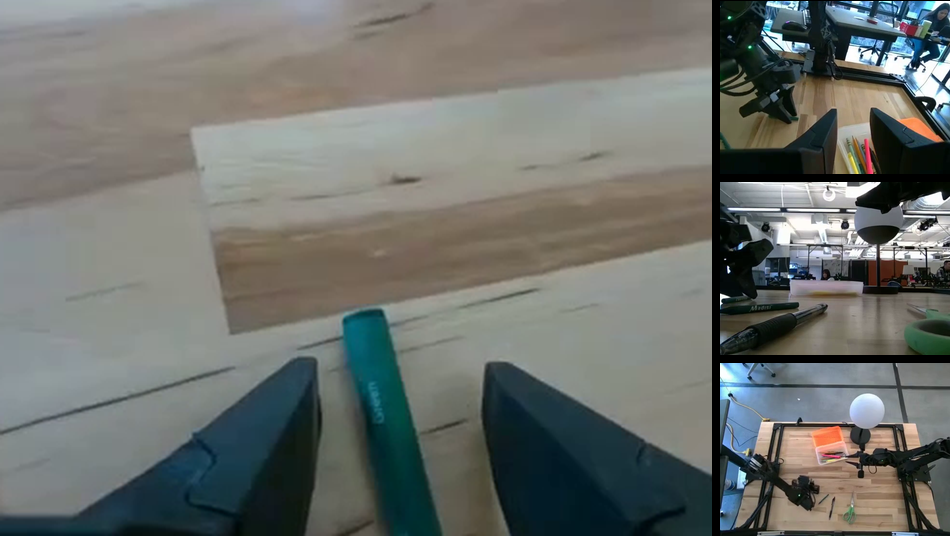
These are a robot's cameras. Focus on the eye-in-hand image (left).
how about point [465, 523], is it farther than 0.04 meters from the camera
yes
